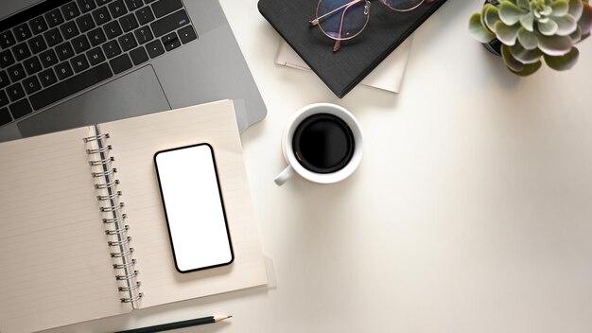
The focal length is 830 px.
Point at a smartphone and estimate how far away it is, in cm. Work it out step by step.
Pixel: (194, 207)
Edge pixels: (181, 147), (206, 268)
Size in pixels = sqrt((206 - 181)^2 + (268 - 147)^2) = 124 px
True size: about 13.8 cm
Depth = focal length * true size / size in pixels = 830 * 13.8 / 124 = 92.4 cm
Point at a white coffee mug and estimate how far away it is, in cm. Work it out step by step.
Pixel: (296, 163)
Edge pixels: (274, 180), (355, 118)
Size in pixels = sqrt((355 - 274)^2 + (180 - 118)^2) = 102 px
True size: about 10.9 cm
Depth = focal length * true size / size in pixels = 830 * 10.9 / 102 = 88.7 cm
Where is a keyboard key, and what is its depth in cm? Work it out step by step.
Pixel: (71, 86)
Edge pixels: (31, 103), (110, 69)
Size in pixels = sqrt((110 - 31)^2 + (103 - 69)^2) = 86 px
True size: about 9.6 cm
Depth = focal length * true size / size in pixels = 830 * 9.6 / 86 = 92.7 cm
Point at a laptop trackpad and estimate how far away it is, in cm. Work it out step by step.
Pixel: (103, 105)
Edge pixels: (20, 130), (160, 86)
Size in pixels = sqrt((160 - 20)^2 + (130 - 86)^2) = 147 px
True size: about 16.5 cm
Depth = focal length * true size / size in pixels = 830 * 16.5 / 147 = 93.2 cm
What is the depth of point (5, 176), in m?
0.917
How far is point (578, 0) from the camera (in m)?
0.849
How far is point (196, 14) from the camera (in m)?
0.932
